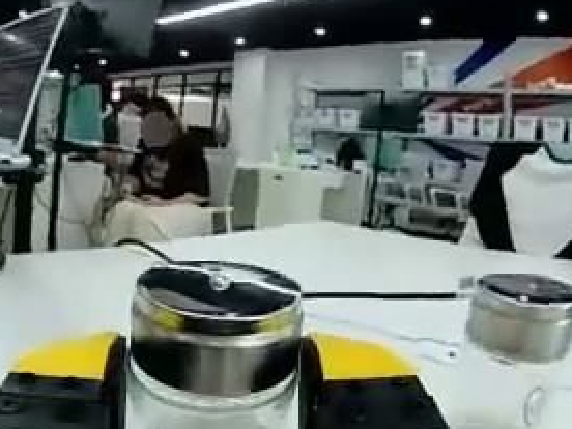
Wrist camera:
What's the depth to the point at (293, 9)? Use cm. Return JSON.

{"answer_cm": 512.2}

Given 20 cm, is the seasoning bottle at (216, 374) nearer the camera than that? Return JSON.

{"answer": true}

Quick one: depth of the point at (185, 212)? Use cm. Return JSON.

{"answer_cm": 197.5}

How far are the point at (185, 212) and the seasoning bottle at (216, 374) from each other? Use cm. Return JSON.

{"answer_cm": 192.8}

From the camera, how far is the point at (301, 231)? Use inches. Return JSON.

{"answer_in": 37.6}

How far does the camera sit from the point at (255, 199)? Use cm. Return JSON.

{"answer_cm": 350.3}

